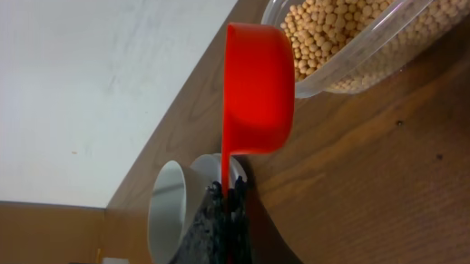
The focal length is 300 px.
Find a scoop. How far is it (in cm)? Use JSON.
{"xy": [259, 72], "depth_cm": 10.0}
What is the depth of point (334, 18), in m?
0.23
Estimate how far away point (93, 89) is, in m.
0.63
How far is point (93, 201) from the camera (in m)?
1.04
